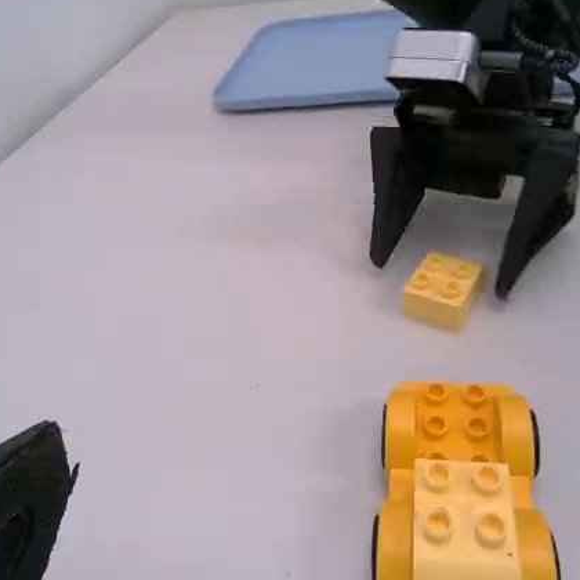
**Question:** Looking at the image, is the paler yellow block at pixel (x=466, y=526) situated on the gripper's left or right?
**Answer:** Compared with the jaws, the paler yellow block at pixel (x=466, y=526) is off to the right.

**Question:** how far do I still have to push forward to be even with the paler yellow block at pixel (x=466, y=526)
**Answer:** The fingertips would draw level with the paler yellow block at pixel (x=466, y=526) after a forward move of 44mm.

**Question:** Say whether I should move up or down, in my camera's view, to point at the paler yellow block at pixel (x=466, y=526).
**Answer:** From the wrist cam's viewpoint, getting the tool on the paler yellow block at pixel (x=466, y=526) means going down.

